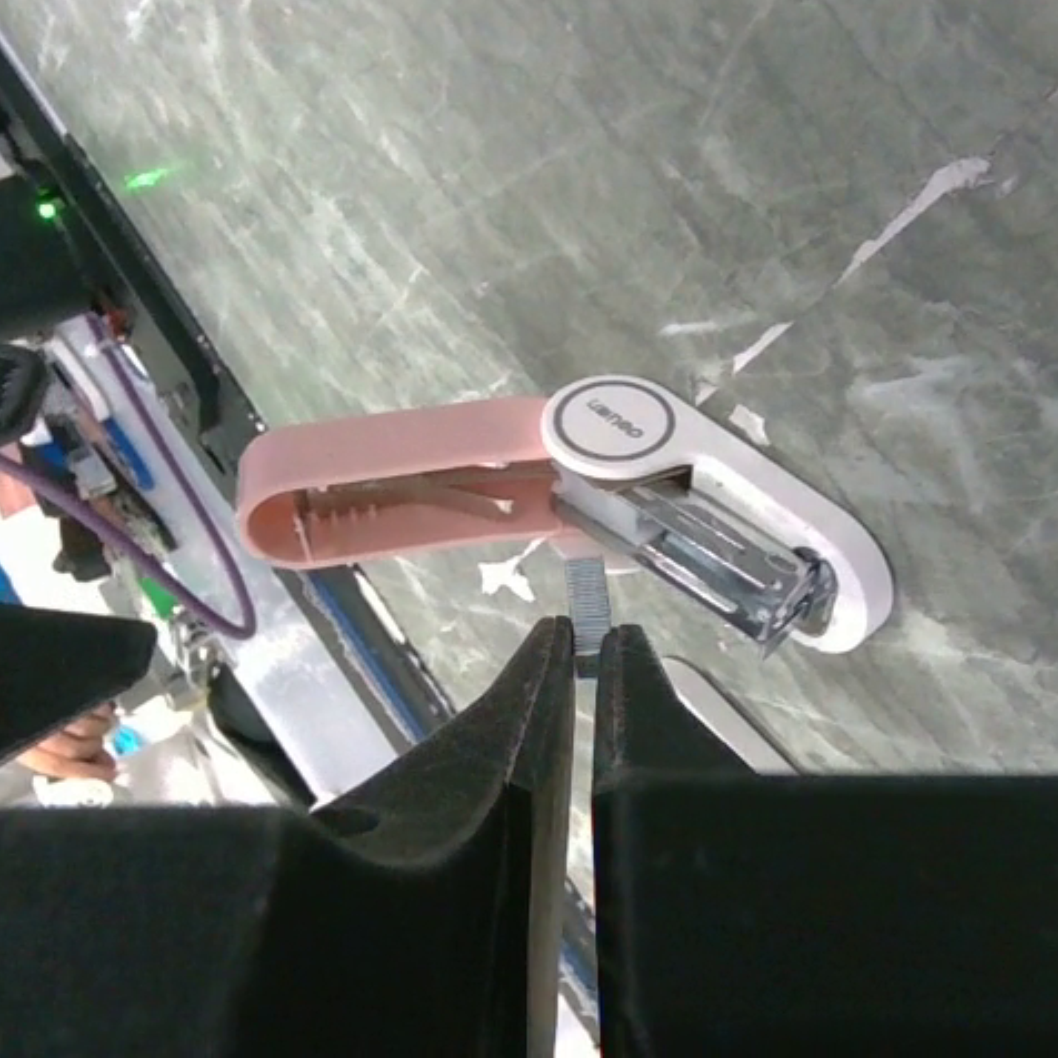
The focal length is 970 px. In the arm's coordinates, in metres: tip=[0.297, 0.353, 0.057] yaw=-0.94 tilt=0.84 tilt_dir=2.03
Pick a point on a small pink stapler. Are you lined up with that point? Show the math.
Small pink stapler: pixel (603, 463)
Going straight down, the gripper lands at: (705, 565)
Offset right in the image ≈ -0.021 m
Offset up in the image ≈ 0.013 m
Image right, in the arm's axes = (cos(yaw), sin(yaw)) = (cos(-0.94), sin(-0.94)) = (0.590, -0.808)
Image up, in the arm's axes = (-sin(yaw), cos(yaw)) = (0.808, 0.590)
Move = offset right · image right + offset up · image up = -0.021 · (0.590, -0.808) + 0.013 · (0.808, 0.590) = (-0.002, 0.025) m
Target = tip + move = (0.297, 0.353) + (-0.002, 0.025) = (0.295, 0.378) m
Distance to move = √((-0.002)² + 0.025²) = 0.025 m
Lined up (within 0.02 m)? 0.025 ≥ 0.02, so no
